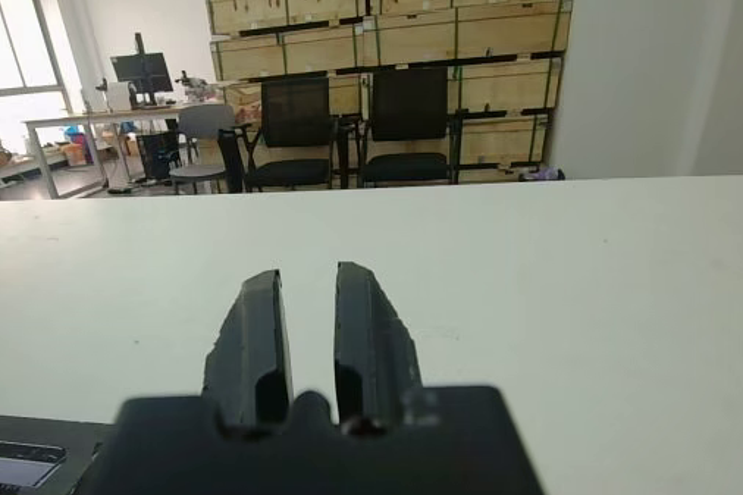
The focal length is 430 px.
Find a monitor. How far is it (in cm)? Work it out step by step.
Position in the image: (147, 71)
Edge pixels: (141, 55), (143, 93)
Apparent span = √((143 - 141)² + (93 - 55)²) = 38 px
Real span ≈ 27.8 cm
Distance from the camera = focal length × real span / apparent span = 430 × 27.8 / 38 = 314.6 cm
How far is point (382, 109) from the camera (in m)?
2.266
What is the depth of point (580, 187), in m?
0.599
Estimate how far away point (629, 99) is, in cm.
213.7
